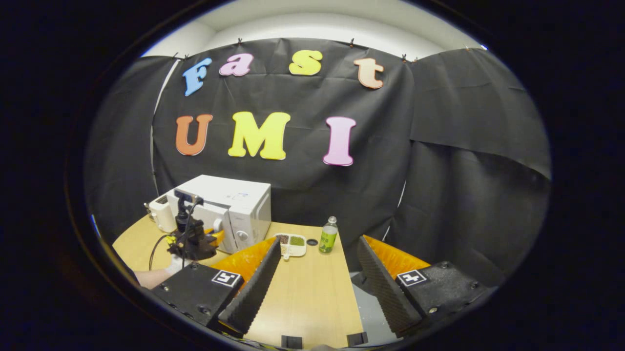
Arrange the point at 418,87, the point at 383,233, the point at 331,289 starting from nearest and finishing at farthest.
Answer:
the point at 331,289
the point at 418,87
the point at 383,233

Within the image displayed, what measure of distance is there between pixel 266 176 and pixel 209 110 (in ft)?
1.973

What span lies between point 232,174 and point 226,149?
0.171m

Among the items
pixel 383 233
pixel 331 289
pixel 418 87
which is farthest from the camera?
pixel 383 233

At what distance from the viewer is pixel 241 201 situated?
1.637 ft

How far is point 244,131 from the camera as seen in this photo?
0.765 metres

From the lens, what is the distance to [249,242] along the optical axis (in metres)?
0.480

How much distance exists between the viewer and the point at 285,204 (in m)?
0.869

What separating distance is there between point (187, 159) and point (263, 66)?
80.9 cm

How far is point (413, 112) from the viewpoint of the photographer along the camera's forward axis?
0.713 meters

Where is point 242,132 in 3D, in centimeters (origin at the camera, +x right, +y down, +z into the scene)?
(-40.2, -29.7, 76.6)

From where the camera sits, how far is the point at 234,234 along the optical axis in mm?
463

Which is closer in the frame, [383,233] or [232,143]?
[232,143]

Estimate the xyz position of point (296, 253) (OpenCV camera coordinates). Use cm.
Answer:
(-7.4, 33.7, 56.0)

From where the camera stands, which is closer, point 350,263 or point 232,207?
point 232,207

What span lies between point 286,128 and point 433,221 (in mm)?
950

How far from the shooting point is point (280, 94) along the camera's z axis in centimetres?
71.3

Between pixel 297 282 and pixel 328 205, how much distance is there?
1.758 feet

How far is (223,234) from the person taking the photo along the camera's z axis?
421mm

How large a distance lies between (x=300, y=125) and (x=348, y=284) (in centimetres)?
84.5

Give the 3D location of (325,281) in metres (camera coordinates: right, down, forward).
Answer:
(0.036, 0.399, 0.431)

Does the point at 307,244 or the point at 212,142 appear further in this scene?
the point at 212,142

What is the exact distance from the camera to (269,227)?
0.736 meters
